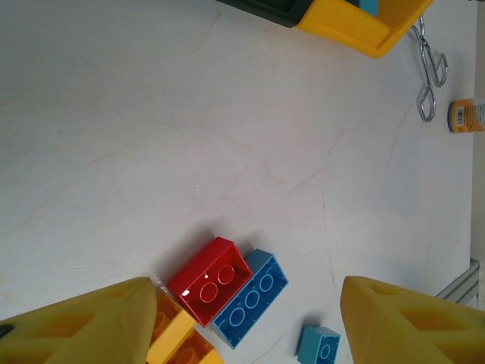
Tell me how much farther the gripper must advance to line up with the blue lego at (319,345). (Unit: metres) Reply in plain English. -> Looking down the gripper's axis, the fingertips are behind the blue lego at (319,345) by 0.105 metres.
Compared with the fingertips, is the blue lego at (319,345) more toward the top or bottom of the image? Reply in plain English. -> The blue lego at (319,345) is closer to the bottom edge than the fingertips.
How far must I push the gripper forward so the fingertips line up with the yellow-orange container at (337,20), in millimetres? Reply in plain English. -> Projected onto the approach axis, the distance from the fingertips to the yellow-orange container at (337,20) comes to 189 millimetres.
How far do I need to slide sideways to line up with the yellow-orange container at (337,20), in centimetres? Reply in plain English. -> Lining my fingers up with the yellow-orange container at (337,20) takes a sideways move of 7.0 centimetres to the right.
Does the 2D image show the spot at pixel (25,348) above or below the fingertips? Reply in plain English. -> The spot at pixel (25,348) appears below the fingertips in the 2D image.
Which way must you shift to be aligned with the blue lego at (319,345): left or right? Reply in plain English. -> Relative to the gripper, the blue lego at (319,345) is on the right.
